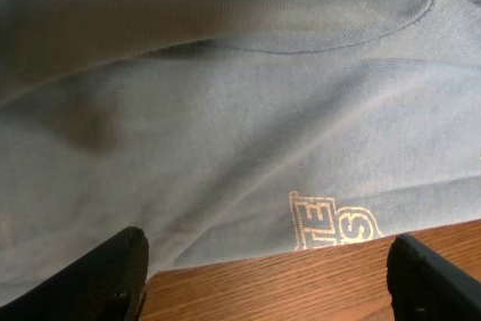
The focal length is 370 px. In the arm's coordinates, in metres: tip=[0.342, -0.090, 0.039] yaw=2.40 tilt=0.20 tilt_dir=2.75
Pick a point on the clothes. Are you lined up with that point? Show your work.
Clothes: pixel (246, 116)
Going straight down, the gripper lands at: (244, 159)
Offset right in the picture ≈ 0.001 m
Offset up in the picture ≈ 0.018 m
Picture right, in the arm's axes = (cos(yaw), sin(yaw)) = (cos(2.40), sin(2.40)) = (-0.737, 0.675)
Picture up, in the arm's axes = (-sin(yaw), cos(yaw)) = (-0.675, -0.737)
Move = offset right × picture right + offset up × picture up = 0.001 × (-0.737, 0.675) + 0.018 × (-0.675, -0.737) = (-0.013, -0.013) m
Target = tip + move = (0.342, -0.090) + (-0.013, -0.013) = (0.329, -0.103) m
Distance to move = √((-0.013)² + (-0.013)²) = 0.018 m
Lined up (within 0.02 m)? 0.018 < 0.02, so yes
